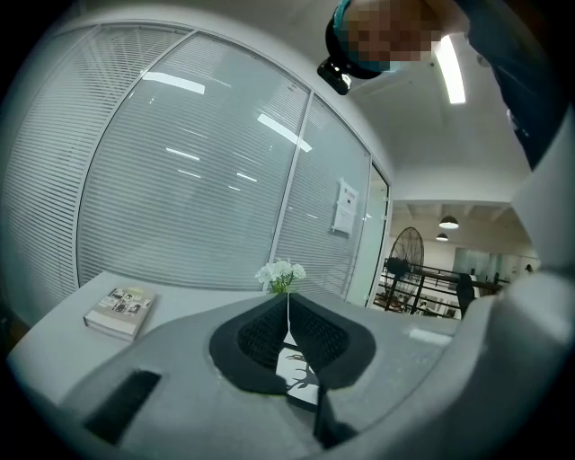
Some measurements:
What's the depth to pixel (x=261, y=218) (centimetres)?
76.0cm.
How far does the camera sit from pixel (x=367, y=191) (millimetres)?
1441mm.
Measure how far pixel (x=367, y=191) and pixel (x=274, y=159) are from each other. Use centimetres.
122.9cm.
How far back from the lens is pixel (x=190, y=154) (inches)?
20.3in.
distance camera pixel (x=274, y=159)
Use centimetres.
76.3cm.
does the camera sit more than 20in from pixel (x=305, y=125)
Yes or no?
Yes.
